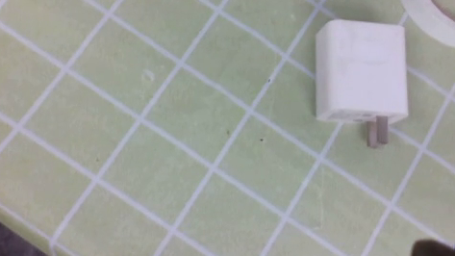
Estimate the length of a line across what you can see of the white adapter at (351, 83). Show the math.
Physical size ≈ 5.2 cm
Endpoints: (316, 83), (406, 83)
Size in the image = 406 − 316 = 90 px
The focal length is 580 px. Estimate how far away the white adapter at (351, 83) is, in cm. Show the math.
Distance from the camera = focal length × physical size ÷ size in the image = 580 × 5.2 ÷ 90 = 33.5 cm
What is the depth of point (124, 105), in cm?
34.1
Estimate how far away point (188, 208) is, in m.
0.334
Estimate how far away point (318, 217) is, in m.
0.348
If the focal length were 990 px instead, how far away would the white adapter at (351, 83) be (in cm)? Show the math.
Distance from the camera = focal length × physical size ÷ size in the image = 990 × 5.2 ÷ 90 = 57.2 cm
